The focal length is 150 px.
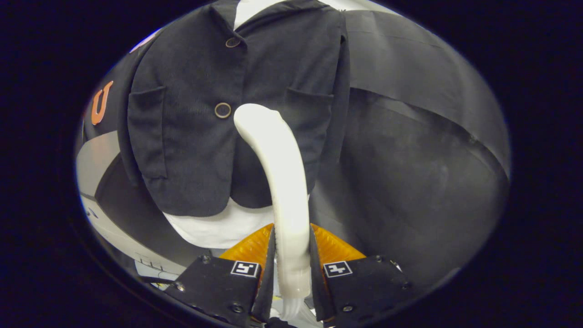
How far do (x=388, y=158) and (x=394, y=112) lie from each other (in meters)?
0.150

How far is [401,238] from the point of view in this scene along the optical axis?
0.328 m

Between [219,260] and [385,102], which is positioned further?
[385,102]

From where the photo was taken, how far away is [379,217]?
39.1 cm

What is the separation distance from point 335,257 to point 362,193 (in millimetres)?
395

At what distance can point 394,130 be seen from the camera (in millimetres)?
316

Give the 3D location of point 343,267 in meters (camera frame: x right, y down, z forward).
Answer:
(0.028, 0.067, 0.062)

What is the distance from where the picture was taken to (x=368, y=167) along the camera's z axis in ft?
1.328

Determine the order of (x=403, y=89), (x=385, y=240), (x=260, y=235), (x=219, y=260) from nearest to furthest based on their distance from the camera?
(x=219, y=260) → (x=260, y=235) → (x=403, y=89) → (x=385, y=240)

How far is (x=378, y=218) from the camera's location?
39.4cm

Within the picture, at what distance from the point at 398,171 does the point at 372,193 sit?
0.380 ft

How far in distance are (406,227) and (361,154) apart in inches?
12.38

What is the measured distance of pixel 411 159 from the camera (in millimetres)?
293

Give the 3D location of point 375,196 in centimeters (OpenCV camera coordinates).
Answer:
(24.6, 10.5, 39.3)

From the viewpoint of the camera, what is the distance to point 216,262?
0.059 meters

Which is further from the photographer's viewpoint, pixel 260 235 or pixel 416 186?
pixel 416 186

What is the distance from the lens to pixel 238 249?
8.6cm

